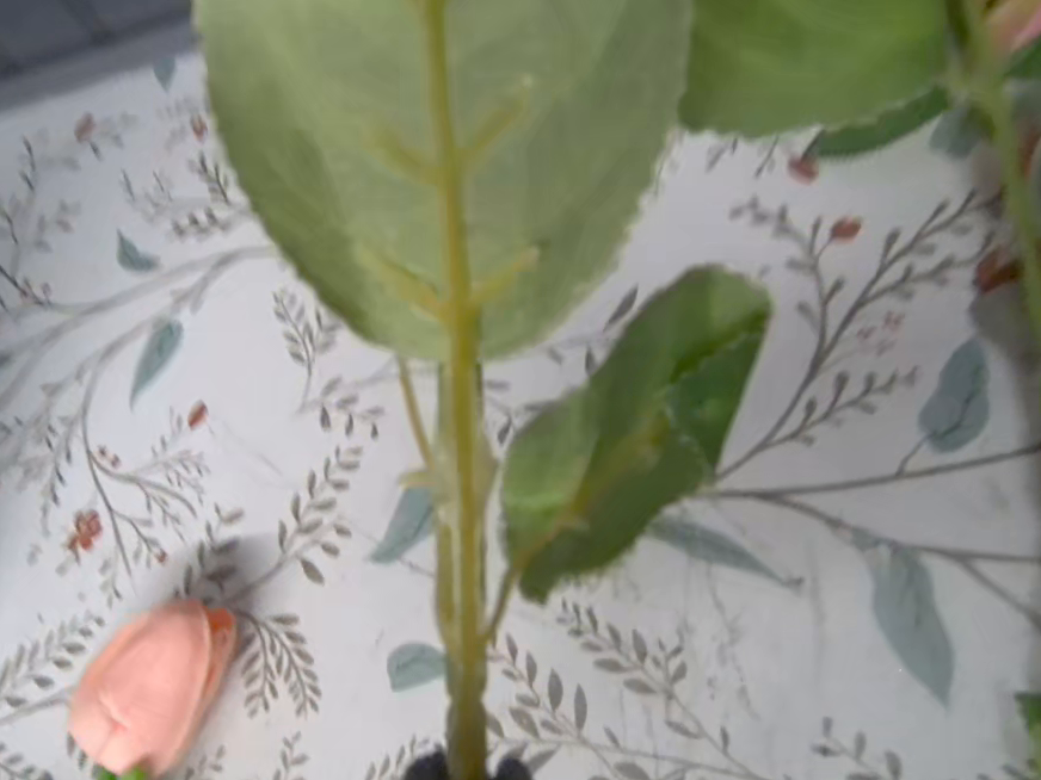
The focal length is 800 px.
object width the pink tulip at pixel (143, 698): 3.2 centimetres
